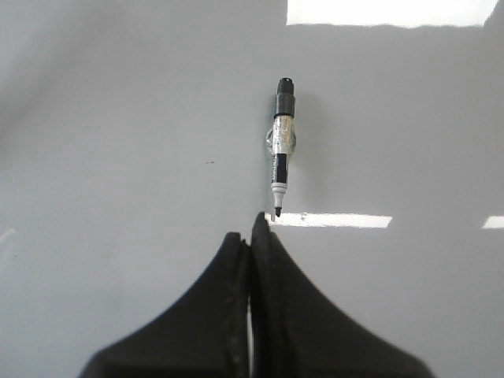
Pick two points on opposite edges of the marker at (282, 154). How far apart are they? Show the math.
Actual size ≈ 12.4 cm
Opposite edges: (282, 79), (282, 205)
Apparent size = 205 - 79 = 126 px
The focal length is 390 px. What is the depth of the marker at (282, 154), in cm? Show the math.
Depth = focal length × actual size / apparent size = 390 × 12.4 / 126 = 38.4 cm
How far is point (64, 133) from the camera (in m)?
0.38
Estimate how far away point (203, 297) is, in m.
0.08
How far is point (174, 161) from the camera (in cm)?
37.8
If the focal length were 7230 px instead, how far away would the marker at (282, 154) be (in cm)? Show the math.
Depth = focal length × actual size / apparent size = 7230 × 12.4 / 126 = 711.5 cm
